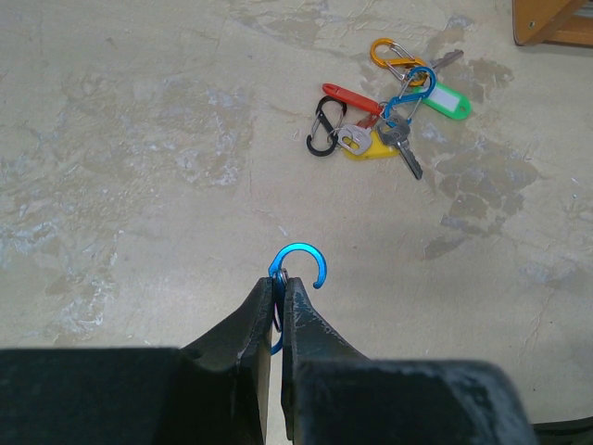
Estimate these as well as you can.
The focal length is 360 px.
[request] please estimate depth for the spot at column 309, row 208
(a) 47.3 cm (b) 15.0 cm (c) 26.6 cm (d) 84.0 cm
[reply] (c)
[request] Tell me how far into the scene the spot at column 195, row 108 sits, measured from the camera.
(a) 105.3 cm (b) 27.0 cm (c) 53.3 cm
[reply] (b)
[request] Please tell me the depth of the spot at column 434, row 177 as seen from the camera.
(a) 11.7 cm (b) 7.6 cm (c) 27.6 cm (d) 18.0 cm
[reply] (c)
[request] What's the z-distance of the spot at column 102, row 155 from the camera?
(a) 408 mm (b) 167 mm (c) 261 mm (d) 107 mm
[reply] (c)
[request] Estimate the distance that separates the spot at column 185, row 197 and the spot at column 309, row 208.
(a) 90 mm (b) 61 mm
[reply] (a)
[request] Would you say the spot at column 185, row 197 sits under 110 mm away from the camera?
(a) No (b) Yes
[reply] (a)
